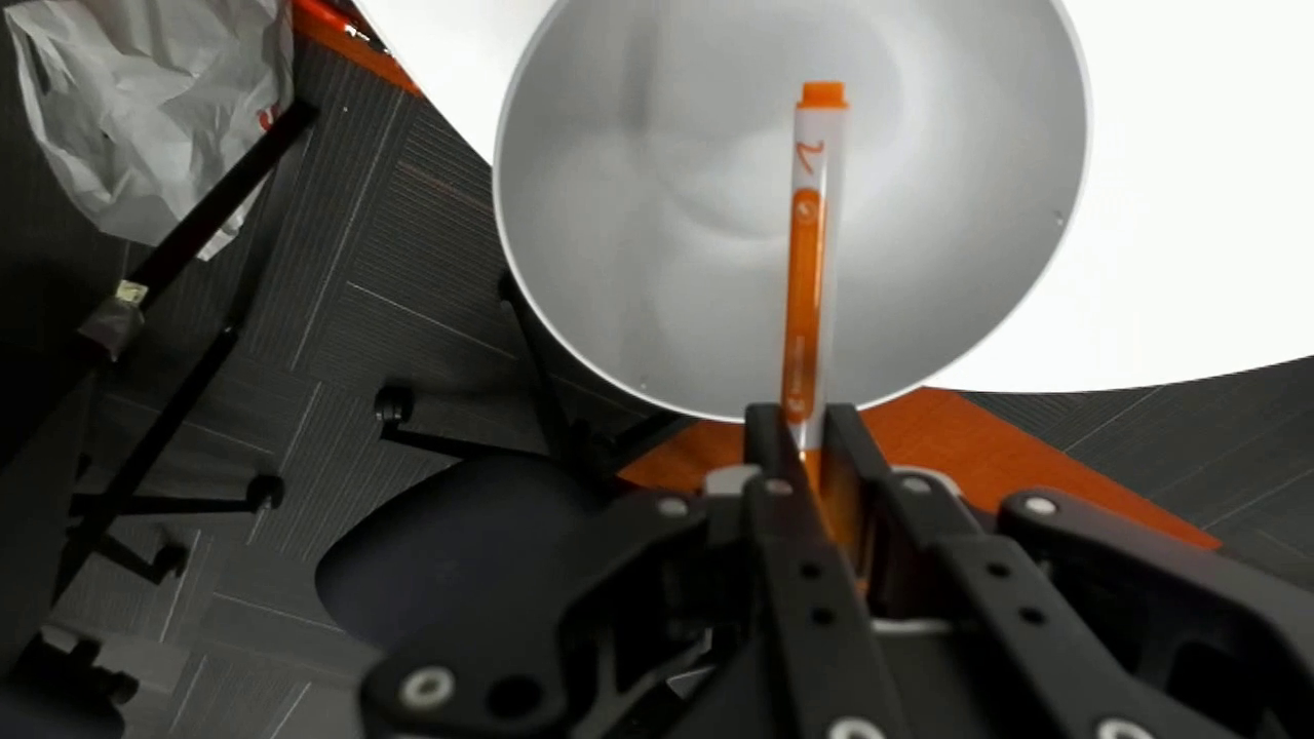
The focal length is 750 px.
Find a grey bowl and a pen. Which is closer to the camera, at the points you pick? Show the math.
Grey bowl: pixel (616, 236), depth: about 25.6 cm
Pen: pixel (804, 299), depth: about 16.1 cm
Depths: 16.1 < 25.6
Closer to the camera: pen
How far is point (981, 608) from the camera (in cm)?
9.0
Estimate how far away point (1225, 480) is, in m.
1.496
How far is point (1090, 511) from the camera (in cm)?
11.9
